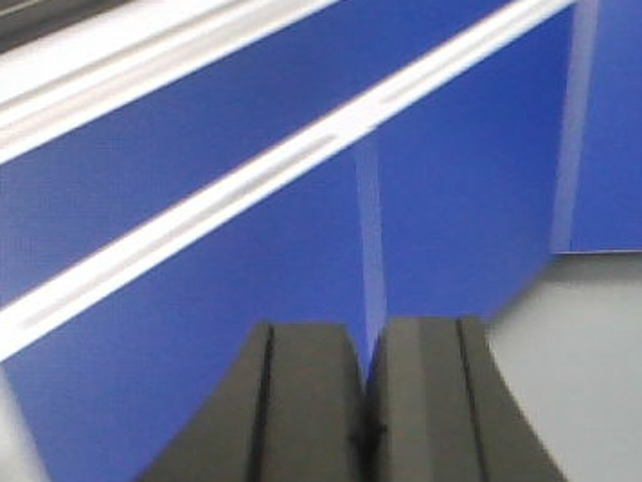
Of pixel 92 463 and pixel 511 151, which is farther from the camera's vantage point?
pixel 511 151

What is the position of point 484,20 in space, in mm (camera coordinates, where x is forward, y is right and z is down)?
(887, 168, -226)

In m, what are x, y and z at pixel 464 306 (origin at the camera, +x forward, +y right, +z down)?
(1.152, 0.187, 0.085)

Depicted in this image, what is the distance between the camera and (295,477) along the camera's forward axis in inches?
3.63

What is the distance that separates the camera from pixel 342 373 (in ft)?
0.360

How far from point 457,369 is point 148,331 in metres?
0.653

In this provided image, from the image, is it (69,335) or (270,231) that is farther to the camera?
(270,231)

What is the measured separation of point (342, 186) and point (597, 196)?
539 mm

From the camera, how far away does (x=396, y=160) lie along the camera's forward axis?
878 millimetres

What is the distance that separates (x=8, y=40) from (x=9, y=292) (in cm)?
18.3

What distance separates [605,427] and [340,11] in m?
0.699

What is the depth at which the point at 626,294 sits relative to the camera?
51.88 inches

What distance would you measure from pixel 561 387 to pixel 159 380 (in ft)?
2.074

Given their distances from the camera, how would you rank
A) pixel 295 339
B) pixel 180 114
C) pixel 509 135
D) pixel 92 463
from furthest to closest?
pixel 509 135
pixel 92 463
pixel 180 114
pixel 295 339

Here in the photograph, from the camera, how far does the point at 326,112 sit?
2.530 feet

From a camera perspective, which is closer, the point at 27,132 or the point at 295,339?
the point at 295,339

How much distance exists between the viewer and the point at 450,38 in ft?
2.814

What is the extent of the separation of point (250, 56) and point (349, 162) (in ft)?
0.602

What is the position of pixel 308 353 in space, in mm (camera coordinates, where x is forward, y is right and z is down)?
(113, -1, 14)

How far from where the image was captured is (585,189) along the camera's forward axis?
4.005ft

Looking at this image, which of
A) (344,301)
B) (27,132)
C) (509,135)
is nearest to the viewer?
(27,132)

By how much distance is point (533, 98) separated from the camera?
1.028 meters

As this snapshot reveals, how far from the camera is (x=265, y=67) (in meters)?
0.695
